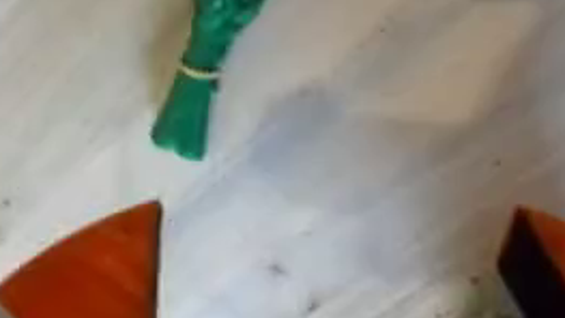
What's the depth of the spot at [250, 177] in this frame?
Roughly 38.8 centimeters from the viewpoint.
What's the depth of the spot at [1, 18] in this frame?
Roughly 40.8 centimeters from the viewpoint.
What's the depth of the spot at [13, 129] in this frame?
Roughly 41.5 centimeters from the viewpoint.
